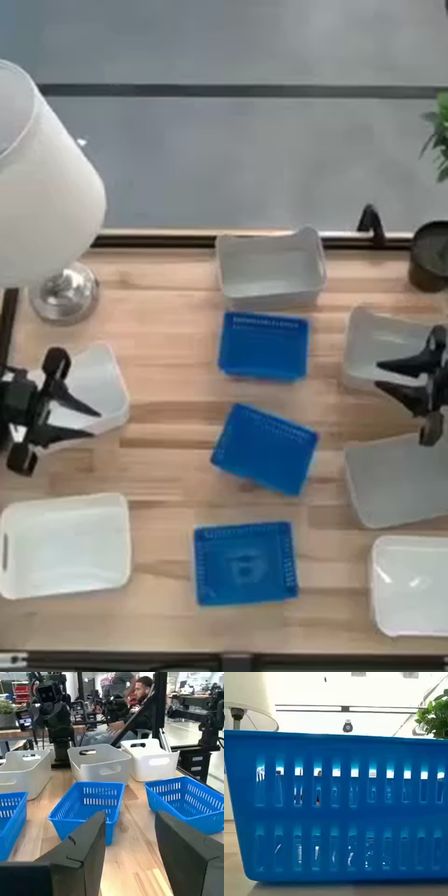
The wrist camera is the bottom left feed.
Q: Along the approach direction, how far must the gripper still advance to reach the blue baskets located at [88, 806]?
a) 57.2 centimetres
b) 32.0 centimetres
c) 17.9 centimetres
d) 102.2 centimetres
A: b) 32.0 centimetres
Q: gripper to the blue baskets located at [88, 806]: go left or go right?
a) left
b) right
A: a) left
